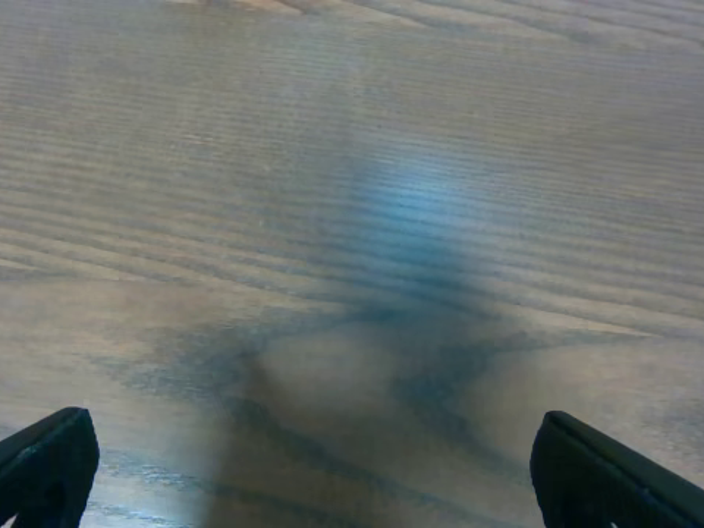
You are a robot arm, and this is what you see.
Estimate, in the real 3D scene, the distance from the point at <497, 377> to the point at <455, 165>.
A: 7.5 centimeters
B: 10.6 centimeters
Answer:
B
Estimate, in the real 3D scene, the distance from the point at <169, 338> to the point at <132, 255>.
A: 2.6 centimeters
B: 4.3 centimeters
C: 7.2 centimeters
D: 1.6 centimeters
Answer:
B
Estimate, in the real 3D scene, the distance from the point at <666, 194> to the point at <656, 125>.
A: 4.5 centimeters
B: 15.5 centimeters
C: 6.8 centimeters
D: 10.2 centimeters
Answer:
A
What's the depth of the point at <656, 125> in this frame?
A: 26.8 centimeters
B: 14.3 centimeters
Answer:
A
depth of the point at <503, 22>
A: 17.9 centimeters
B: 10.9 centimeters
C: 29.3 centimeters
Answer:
C
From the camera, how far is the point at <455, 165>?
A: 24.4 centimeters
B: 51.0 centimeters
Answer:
A
